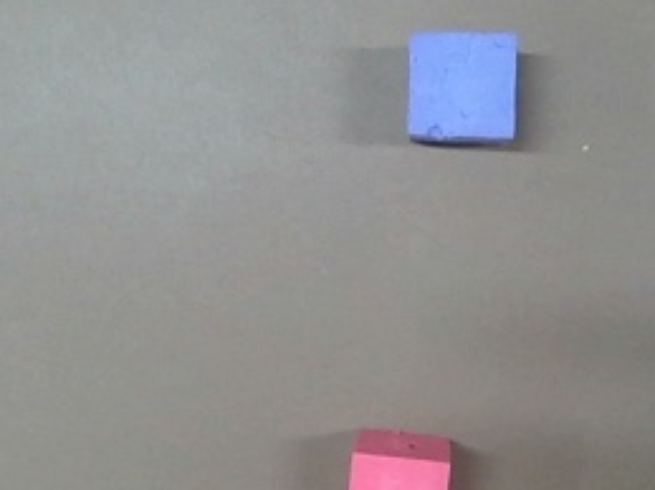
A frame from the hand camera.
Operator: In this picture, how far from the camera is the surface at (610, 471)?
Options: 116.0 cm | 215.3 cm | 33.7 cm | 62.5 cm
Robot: 62.5 cm
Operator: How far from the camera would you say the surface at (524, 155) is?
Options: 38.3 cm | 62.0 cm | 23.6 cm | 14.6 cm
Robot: 62.0 cm
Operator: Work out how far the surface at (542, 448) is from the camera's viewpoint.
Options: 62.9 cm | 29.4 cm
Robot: 62.9 cm
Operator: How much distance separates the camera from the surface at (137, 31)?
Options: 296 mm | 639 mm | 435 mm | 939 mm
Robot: 639 mm
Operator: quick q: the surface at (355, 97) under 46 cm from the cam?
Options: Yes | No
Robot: No
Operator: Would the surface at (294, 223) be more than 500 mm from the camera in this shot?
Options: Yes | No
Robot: Yes
